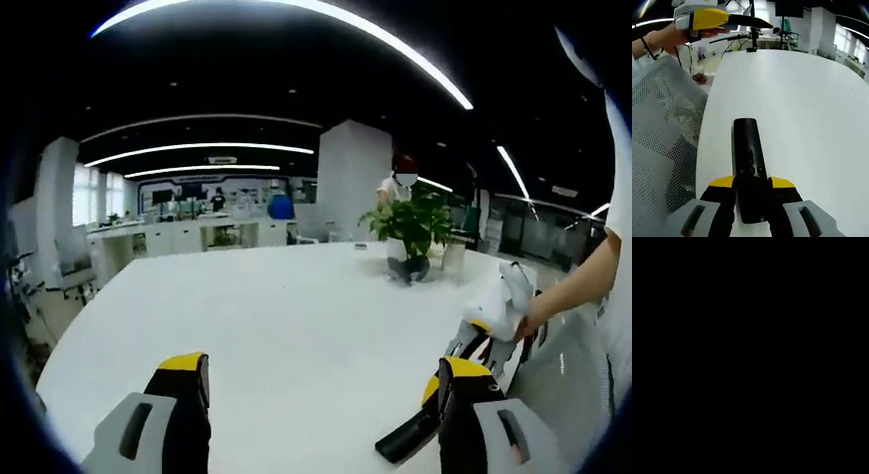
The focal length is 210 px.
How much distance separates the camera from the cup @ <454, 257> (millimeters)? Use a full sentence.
As far as I can tell, the cup @ <454, 257> is 715 millimeters from the camera.
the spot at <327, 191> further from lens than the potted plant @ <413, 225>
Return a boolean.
True
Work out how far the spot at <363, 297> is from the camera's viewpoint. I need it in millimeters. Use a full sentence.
Along the camera's viewing axis, the spot at <363, 297> is 586 millimeters out.
